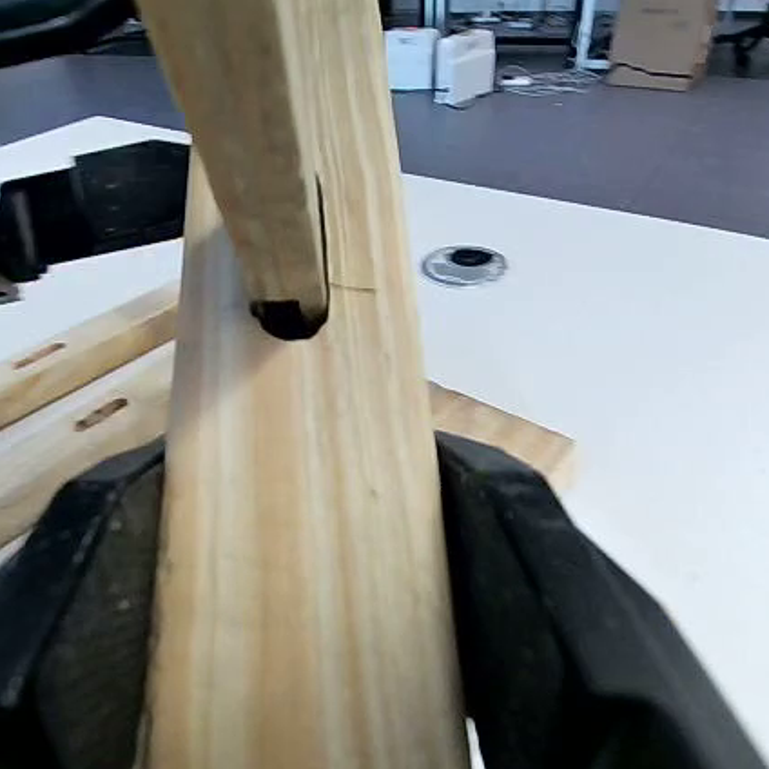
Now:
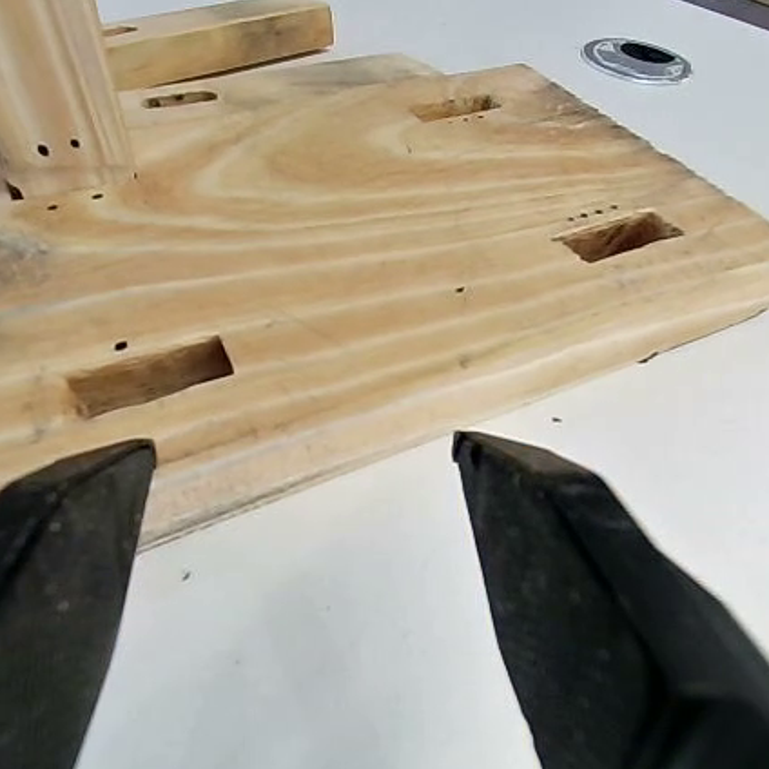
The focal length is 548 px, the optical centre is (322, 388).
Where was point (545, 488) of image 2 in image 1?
on the gripper
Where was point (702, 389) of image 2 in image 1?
hidden
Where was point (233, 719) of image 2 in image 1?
out of view
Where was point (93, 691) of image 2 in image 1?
on the gripper
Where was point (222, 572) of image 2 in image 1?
out of view
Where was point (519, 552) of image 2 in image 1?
on the gripper
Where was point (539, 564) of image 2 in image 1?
on the gripper
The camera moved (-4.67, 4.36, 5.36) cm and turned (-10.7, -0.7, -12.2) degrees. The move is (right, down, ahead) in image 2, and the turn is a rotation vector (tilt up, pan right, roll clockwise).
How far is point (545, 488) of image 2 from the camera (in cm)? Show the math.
Same point in image 1: it moves with the camera, so can't triangulate
Depth by eye ≈ 7.1 cm
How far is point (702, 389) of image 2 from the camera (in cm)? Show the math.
Same point in image 1: hidden, so can't triangulate
Depth by eye ≈ 17.9 cm
